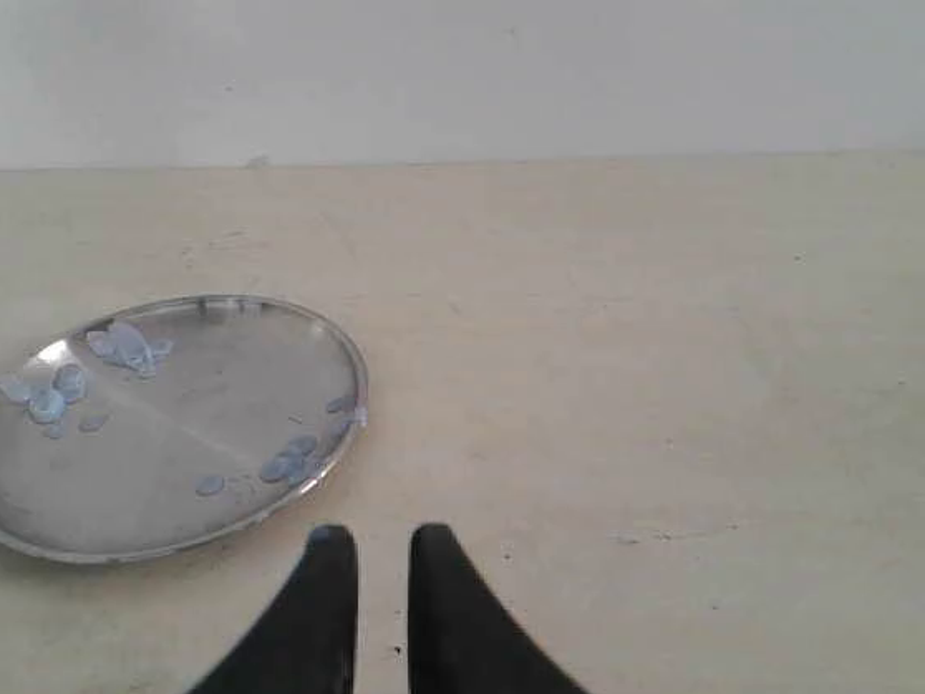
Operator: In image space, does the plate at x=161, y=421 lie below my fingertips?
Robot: no
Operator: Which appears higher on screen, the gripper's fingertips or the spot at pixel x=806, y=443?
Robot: the spot at pixel x=806, y=443
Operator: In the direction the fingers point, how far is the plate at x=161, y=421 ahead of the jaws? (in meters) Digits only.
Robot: 0.272
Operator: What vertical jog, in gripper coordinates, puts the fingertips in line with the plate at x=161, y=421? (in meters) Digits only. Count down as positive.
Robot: 0.099
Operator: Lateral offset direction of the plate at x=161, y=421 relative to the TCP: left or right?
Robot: left
